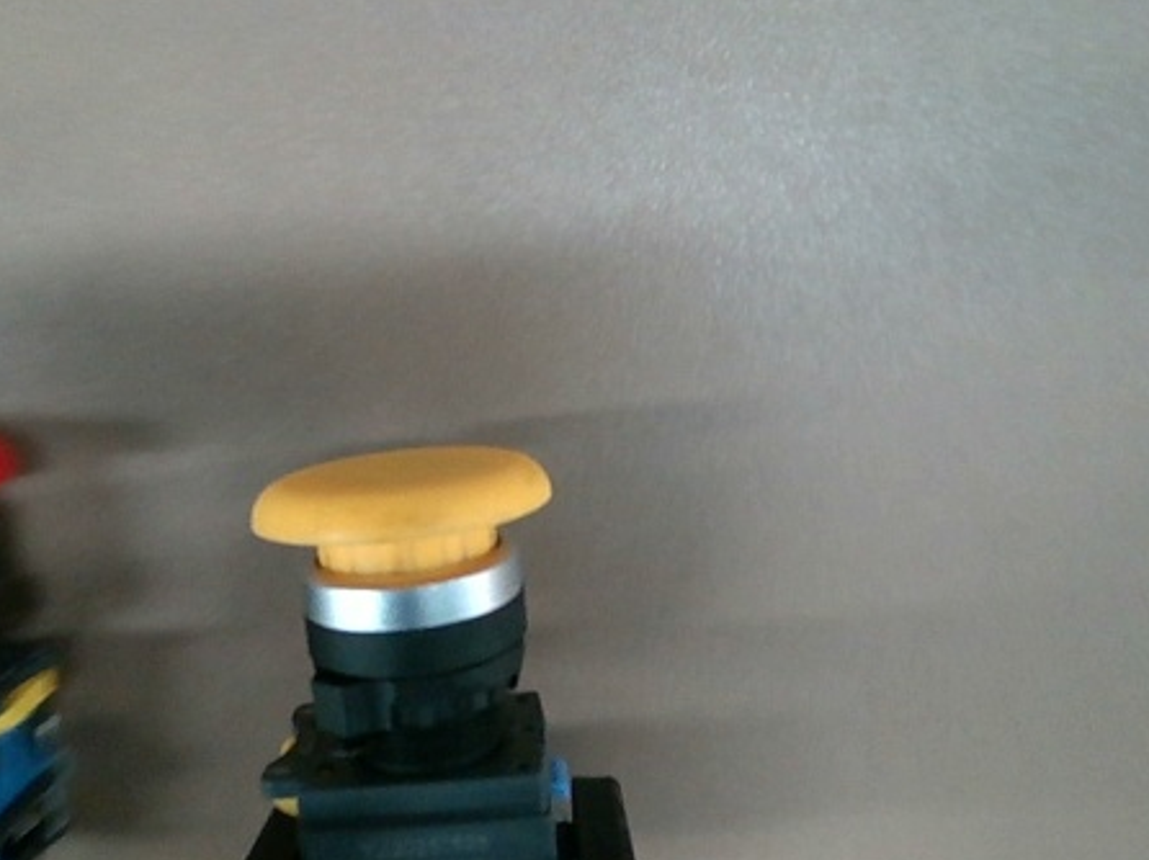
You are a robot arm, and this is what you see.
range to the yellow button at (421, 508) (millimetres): 122
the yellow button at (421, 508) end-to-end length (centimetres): 3.6
